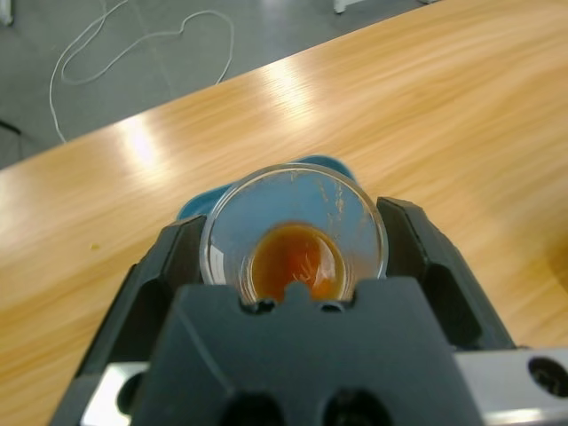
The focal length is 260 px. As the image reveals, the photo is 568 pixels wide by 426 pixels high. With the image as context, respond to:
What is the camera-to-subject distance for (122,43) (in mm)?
1466

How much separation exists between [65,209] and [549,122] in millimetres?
504

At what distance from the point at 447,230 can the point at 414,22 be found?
0.283m

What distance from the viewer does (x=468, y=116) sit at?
278 millimetres

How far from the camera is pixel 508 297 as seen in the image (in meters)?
0.214

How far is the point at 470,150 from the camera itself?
10.37 inches

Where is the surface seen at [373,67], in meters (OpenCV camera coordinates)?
(0.097, -0.191, 0.307)

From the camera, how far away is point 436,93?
0.290 metres

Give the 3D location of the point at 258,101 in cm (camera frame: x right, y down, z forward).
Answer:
(-3.5, -14.3, 29.4)

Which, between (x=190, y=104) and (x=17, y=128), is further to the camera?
(x=17, y=128)

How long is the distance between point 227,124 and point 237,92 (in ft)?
0.151

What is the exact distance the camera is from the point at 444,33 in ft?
1.064

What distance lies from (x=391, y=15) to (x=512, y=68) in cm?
156.5

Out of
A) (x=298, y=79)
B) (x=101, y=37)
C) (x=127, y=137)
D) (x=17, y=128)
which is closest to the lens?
(x=127, y=137)

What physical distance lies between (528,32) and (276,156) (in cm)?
37.3

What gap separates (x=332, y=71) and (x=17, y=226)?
36.5cm

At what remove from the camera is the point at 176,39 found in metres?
1.459

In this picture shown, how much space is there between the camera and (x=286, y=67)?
0.311 m

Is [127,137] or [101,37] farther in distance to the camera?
[101,37]

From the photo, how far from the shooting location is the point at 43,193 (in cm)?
25.9

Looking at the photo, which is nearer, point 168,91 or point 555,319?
point 555,319

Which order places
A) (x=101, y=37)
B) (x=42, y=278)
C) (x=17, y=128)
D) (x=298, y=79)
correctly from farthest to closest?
(x=101, y=37) → (x=17, y=128) → (x=298, y=79) → (x=42, y=278)

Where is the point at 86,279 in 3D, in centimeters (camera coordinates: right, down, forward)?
(-17.7, 4.3, 22.8)
